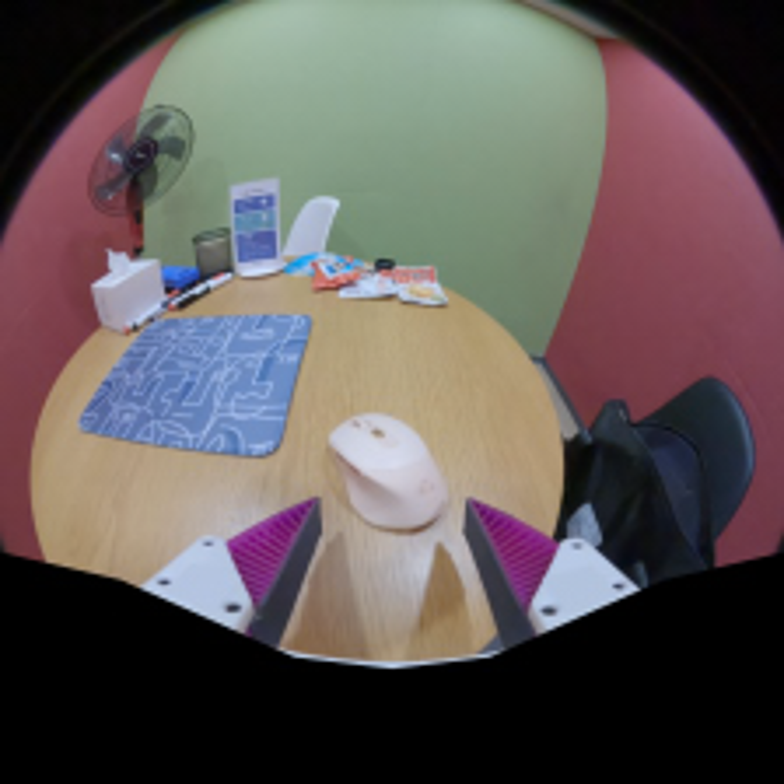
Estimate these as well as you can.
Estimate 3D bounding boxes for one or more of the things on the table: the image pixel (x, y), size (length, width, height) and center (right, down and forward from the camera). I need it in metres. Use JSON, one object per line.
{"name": "pink computer mouse", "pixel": [393, 481], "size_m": [0.097, 0.062, 0.041], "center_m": [-0.005, 0.062, 0.228]}

